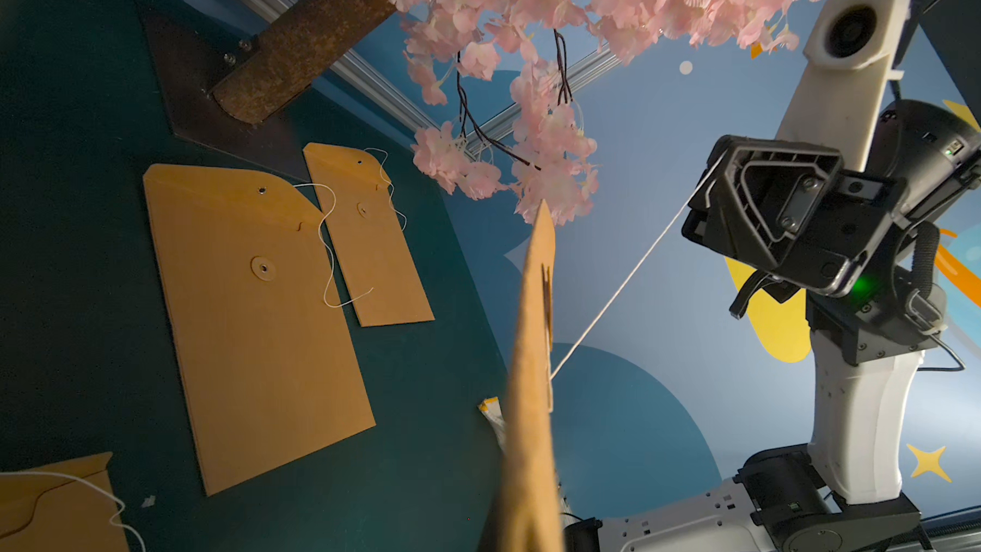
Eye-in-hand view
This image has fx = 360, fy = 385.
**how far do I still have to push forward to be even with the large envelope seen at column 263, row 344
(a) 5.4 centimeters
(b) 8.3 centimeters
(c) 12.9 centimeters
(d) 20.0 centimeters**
d

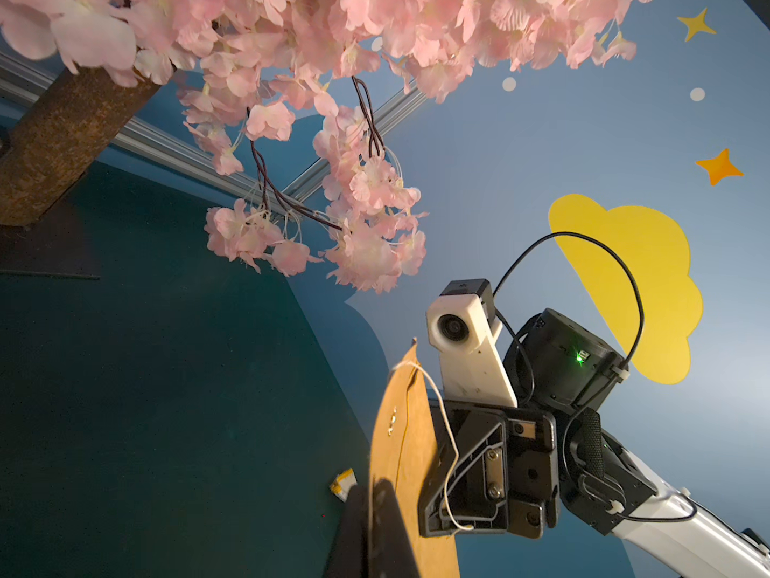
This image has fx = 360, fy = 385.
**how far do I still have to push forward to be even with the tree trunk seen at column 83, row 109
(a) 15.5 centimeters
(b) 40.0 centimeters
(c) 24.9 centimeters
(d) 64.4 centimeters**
c

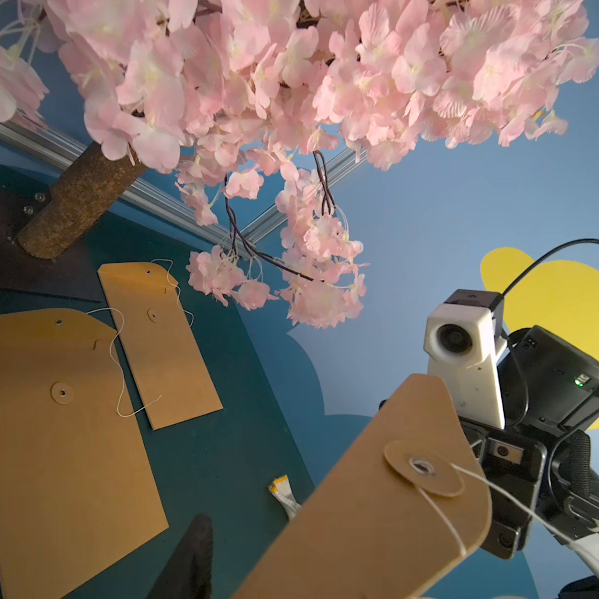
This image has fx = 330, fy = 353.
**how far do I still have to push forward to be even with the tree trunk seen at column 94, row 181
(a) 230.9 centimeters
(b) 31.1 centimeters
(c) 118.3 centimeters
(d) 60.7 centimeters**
b

